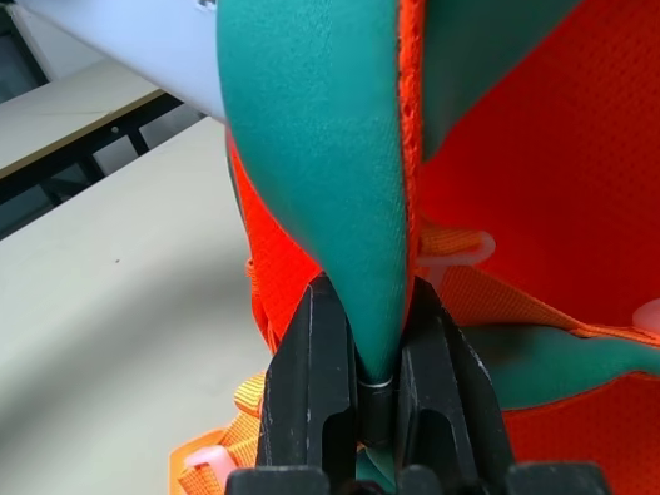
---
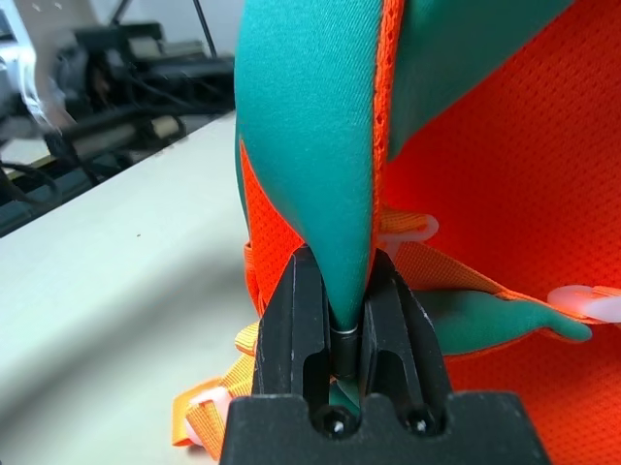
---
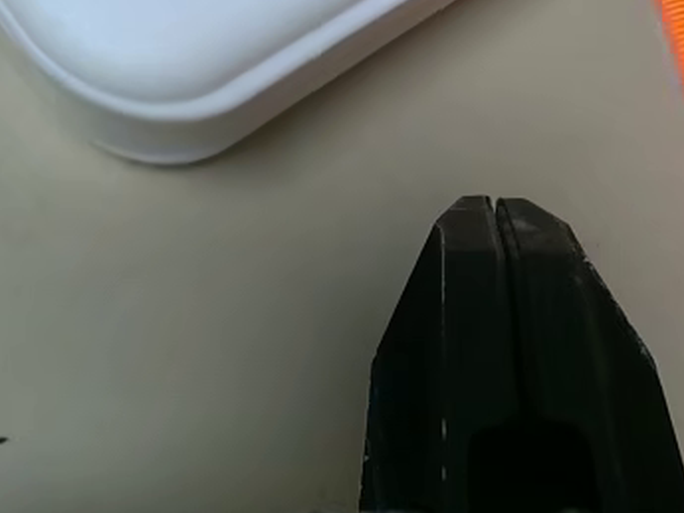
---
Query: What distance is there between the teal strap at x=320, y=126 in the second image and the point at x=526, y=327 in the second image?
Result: ~9.5 cm
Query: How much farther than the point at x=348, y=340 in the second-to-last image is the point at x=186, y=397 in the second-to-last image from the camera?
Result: ~14.4 cm
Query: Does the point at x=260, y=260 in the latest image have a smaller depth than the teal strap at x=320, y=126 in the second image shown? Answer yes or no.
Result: no
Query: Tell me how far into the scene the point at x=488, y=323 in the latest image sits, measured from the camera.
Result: ~8.8 cm
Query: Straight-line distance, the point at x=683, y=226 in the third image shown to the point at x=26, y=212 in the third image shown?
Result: ~11.0 cm
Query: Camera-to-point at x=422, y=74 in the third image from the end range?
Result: ~8.1 cm
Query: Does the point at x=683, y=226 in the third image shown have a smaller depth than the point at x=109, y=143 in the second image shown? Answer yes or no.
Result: yes
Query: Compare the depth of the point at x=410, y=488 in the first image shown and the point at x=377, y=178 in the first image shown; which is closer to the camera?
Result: the point at x=410, y=488 in the first image shown
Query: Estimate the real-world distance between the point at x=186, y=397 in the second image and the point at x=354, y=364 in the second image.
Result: ~18.0 cm
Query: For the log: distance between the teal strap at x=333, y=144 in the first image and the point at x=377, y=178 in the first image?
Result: ~0.9 cm
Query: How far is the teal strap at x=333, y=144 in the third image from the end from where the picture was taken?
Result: ~8.3 cm
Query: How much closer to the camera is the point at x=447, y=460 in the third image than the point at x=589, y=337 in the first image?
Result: 5.1 cm
